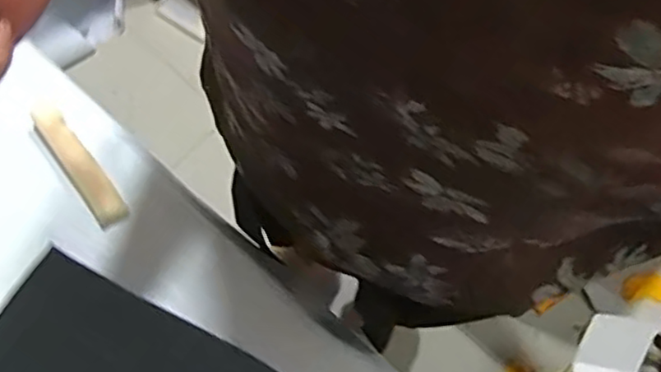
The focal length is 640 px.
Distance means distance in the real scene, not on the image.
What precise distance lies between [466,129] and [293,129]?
11.9 centimetres

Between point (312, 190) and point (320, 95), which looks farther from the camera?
point (312, 190)

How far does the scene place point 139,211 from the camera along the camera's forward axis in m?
0.678

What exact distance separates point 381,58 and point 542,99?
0.195 ft

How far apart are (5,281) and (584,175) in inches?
24.11

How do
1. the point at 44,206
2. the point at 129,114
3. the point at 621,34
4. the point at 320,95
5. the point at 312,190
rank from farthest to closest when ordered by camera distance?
the point at 129,114, the point at 44,206, the point at 312,190, the point at 320,95, the point at 621,34

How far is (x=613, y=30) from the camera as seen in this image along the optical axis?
0.631ft

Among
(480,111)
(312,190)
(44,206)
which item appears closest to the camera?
(480,111)

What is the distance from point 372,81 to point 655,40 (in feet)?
0.328

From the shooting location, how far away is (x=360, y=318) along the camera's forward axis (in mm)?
682

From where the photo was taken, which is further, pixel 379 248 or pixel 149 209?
pixel 149 209

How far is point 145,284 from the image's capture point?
65.4cm

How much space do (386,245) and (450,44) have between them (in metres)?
0.202

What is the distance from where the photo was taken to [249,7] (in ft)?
0.843

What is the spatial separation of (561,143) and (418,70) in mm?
55

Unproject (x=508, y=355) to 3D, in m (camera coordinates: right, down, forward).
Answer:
(0.362, 0.345, 1.373)

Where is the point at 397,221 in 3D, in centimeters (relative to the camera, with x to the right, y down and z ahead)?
(3.7, 1.9, 36.7)

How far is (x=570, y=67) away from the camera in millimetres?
205

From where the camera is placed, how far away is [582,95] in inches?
8.23

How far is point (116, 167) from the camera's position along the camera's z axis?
2.227 ft

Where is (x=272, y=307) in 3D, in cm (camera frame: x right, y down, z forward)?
(-6.1, 12.4, 67.0)

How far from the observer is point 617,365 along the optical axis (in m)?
1.087

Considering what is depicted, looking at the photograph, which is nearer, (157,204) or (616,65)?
(616,65)
